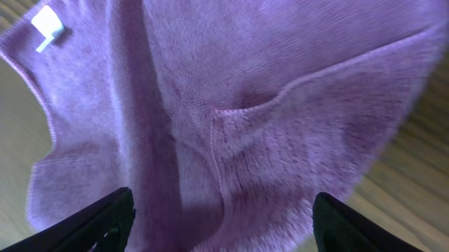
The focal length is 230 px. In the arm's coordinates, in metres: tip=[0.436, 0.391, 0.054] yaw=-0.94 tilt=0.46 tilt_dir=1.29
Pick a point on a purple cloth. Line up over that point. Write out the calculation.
Purple cloth: at (226, 104)
Spot straight below the gripper: (249, 170)
Error right in the picture: about -0.015 m
Error up in the picture: about 0.044 m
Picture right, in the arm's axes = (cos(yaw), sin(yaw)) = (cos(-0.94), sin(-0.94)) = (0.590, -0.808)
Picture up, in the arm's axes = (-sin(yaw), cos(yaw)) = (0.808, 0.590)
Move = error right * picture right + error up * picture up = -0.015 * (0.590, -0.808) + 0.044 * (0.808, 0.590) = (0.027, 0.038) m
Goal = tip + move = (0.436, 0.391) + (0.027, 0.038) = (0.463, 0.429) m
Distance to move = sqrt(0.027^2 + 0.038^2) = 0.047 m
Lined up already (within 0.02 m)? 0.047 >= 0.02, so no
